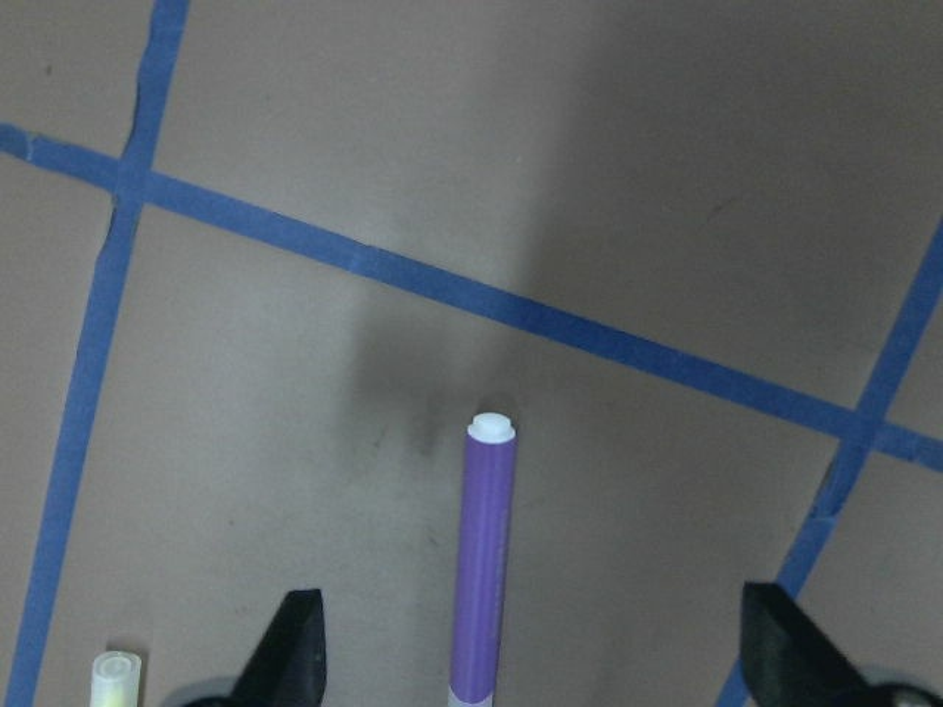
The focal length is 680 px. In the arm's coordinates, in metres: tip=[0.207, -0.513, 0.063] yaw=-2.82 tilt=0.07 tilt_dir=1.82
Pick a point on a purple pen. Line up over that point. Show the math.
Purple pen: pixel (489, 442)
Spot straight below the gripper: (516, 498)
Offset right in the picture ≈ -0.008 m
Offset up in the picture ≈ 0.022 m
Picture right, in the arm's axes = (cos(yaw), sin(yaw)) = (cos(-2.82), sin(-2.82)) = (-0.949, -0.316)
Picture up, in the arm's axes = (-sin(yaw), cos(yaw)) = (0.316, -0.949)
Move = offset right · picture right + offset up · picture up = -0.008 · (-0.949, -0.316) + 0.022 · (0.316, -0.949) = (0.015, -0.018) m
Target = tip + move = (0.207, -0.513) + (0.015, -0.018) = (0.222, -0.531) m
Distance to move = √(0.015² + (-0.018)²) = 0.023 m
Lined up already (within 0.02 m)? 0.023 ≥ 0.02, so no
